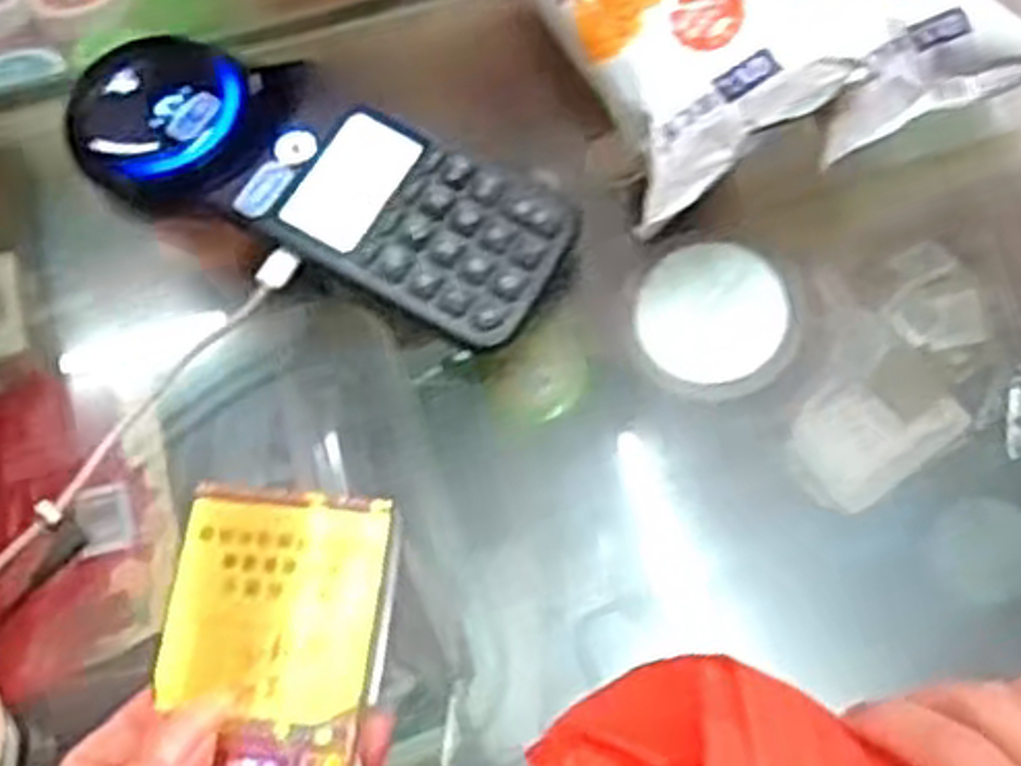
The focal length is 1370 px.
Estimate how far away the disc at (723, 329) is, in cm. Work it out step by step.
Edge pixels: (631, 319), (795, 319)
True size ≈ 6.7 cm
Size in the image = 795 - 631 = 164 px
Distance = focal length · true size / size in the image = 1370 · 6.7 / 164 = 56.0 cm
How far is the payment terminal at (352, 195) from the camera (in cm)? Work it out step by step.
Edge pixels: (74, 81), (557, 279)
True size ≈ 20.9 cm
Size in the image = √((557 - 74)² + (279 - 81)²) = 522 px
Distance = focal length · true size / size in the image = 1370 · 20.9 / 522 = 54.9 cm
